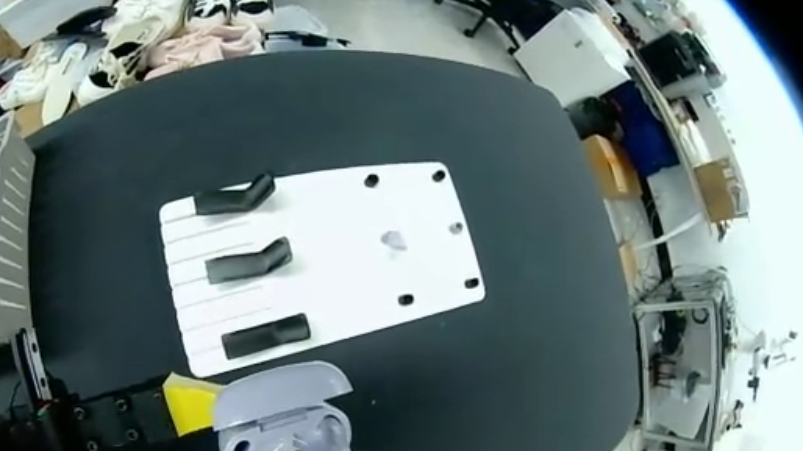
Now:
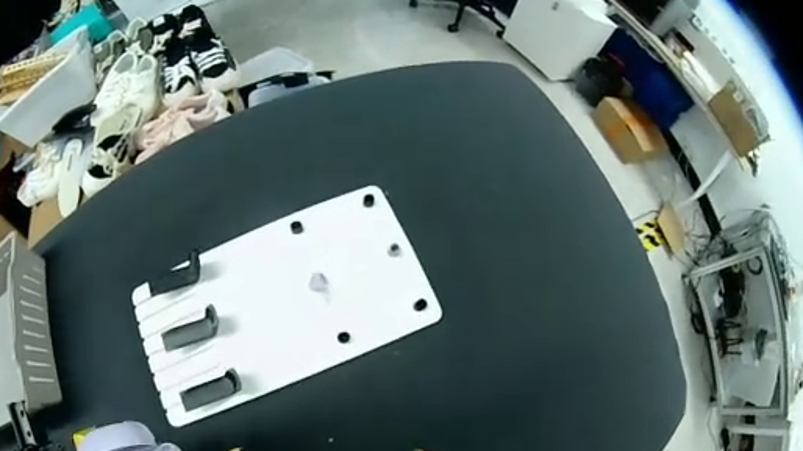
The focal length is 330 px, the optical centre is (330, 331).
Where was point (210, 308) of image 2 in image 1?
[281, 240]
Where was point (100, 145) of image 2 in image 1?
[113, 51]
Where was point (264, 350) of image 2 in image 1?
[328, 298]
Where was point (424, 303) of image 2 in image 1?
[475, 282]
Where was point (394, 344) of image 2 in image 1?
[445, 313]
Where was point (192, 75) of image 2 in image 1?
[228, 6]
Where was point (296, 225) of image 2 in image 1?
[372, 178]
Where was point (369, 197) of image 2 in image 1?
[440, 172]
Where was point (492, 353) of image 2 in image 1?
[516, 338]
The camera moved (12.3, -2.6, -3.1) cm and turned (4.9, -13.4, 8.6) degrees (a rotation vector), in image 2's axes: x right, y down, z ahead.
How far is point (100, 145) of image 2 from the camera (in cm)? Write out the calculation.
Match in image 1: (113, 51)
Lens distortion: too large to triangulate
Depth by eye: about 51.9 cm
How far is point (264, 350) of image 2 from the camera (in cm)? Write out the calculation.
Match in image 1: (328, 298)
Lens distortion: small
Without the rotation = (328, 298) rotated by (-4.9, 13.4, -8.6) degrees = (403, 321)
Parallax in x = 403 - 264 = 139 px
Pixels from centre = 403 - 330 = 73 px
Depth = (focal length * move right - pixels from centre * move ahead) / parallax = (330 * 12.3 - 73 * (-3.1)) / 139 = (4059 - (-226.3)) / 139 = 4285.3 / 139 = 30.8 cm
